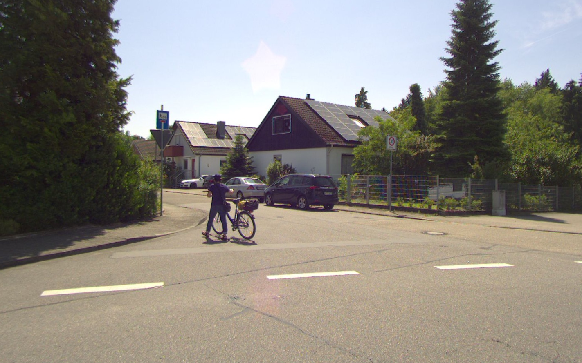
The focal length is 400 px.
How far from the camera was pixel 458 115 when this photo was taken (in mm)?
22207

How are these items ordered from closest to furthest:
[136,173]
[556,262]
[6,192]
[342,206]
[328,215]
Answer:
1. [556,262]
2. [6,192]
3. [136,173]
4. [328,215]
5. [342,206]

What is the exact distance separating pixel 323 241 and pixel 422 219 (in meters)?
6.67

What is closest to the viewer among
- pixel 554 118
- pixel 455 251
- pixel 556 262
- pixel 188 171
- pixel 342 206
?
pixel 556 262

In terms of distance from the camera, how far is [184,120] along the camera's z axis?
46.6m

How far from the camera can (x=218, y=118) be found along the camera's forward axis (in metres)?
47.7

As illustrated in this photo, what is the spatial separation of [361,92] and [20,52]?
142ft

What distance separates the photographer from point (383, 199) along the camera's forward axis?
2157 cm

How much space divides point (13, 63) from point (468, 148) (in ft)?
68.0

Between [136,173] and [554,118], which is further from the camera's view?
[554,118]

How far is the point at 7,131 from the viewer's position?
361 inches

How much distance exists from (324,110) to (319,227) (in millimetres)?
20356

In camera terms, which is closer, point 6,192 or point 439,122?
point 6,192

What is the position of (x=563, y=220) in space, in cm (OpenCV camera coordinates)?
(1038, 143, 1564)

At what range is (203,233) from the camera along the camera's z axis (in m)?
9.82

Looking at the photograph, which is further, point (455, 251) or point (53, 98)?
point (53, 98)

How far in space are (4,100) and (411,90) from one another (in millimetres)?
47890

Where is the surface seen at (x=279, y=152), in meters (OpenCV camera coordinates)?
(-0.84, -2.09, 30.71)

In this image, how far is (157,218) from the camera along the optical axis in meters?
12.3

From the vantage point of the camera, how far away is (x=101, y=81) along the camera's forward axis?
10970 millimetres

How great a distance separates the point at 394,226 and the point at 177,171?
35.9 m

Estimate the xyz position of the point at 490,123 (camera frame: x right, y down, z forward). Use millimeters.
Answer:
(10896, -3078, 22202)

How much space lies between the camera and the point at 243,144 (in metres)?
34.5
